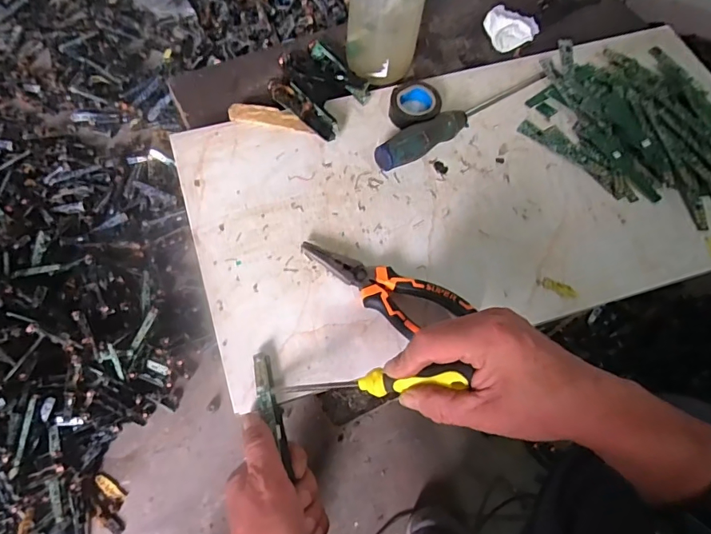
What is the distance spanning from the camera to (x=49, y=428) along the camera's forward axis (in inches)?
26.69

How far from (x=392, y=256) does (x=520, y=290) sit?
0.386 ft

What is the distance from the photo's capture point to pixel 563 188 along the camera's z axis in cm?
48.8

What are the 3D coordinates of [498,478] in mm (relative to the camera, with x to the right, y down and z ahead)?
(232, 344, 751)

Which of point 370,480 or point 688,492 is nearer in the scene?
point 688,492

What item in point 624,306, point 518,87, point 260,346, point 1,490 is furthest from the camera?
point 624,306

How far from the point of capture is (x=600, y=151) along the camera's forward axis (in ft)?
1.647

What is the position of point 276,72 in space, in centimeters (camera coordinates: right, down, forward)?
(-8.8, -21.2, 53.1)

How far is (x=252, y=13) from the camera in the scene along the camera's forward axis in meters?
1.157

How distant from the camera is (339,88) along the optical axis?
0.512 metres

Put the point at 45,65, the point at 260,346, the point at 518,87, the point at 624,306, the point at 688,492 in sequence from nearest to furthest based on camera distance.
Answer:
the point at 688,492 < the point at 260,346 < the point at 518,87 < the point at 624,306 < the point at 45,65

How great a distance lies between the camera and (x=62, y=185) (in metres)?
0.899

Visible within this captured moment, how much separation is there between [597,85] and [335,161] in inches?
11.57

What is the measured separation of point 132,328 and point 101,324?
4.8 cm

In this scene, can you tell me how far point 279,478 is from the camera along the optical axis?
301mm

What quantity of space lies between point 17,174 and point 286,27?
0.646m

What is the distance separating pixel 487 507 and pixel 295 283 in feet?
1.764

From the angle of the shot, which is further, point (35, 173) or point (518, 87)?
point (35, 173)

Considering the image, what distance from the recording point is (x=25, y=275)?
77.6 cm

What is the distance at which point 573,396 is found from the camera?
0.882 feet

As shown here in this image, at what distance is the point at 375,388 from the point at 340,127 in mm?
288

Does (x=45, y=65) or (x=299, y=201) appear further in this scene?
(x=45, y=65)

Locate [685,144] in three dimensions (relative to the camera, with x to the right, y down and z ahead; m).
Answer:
(0.327, -0.119, 0.499)
